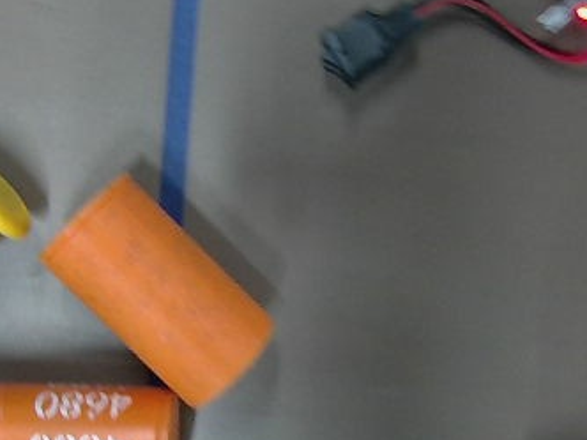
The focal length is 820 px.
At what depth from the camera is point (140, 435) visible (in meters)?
0.302

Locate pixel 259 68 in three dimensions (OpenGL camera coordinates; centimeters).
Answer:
(-1.4, 6.0, -32.3)

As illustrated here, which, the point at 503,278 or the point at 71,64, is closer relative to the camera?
the point at 71,64

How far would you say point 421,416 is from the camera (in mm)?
345

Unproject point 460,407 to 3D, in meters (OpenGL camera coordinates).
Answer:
(0.070, -0.079, -0.345)

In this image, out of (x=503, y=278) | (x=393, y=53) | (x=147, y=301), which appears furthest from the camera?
(x=503, y=278)

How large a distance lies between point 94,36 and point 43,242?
0.277 ft

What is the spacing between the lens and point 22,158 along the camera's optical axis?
32.3cm

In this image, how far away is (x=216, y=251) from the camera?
333 mm

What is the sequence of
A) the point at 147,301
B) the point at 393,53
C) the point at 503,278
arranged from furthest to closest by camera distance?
the point at 503,278 > the point at 393,53 > the point at 147,301

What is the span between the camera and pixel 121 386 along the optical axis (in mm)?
339

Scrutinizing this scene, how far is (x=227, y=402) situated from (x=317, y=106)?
128mm

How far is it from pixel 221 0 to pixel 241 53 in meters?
0.021

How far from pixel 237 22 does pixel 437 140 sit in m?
0.092

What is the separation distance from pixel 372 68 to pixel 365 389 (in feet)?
0.434

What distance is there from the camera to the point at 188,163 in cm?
32.7

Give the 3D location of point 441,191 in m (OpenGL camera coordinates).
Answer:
(0.060, 0.011, -0.333)

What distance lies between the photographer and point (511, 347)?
1.125 ft

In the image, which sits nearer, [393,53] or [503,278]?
[393,53]

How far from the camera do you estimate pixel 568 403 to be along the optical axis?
347mm

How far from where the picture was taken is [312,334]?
0.339m

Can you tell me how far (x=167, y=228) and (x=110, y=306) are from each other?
0.035m

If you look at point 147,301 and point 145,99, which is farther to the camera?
point 145,99
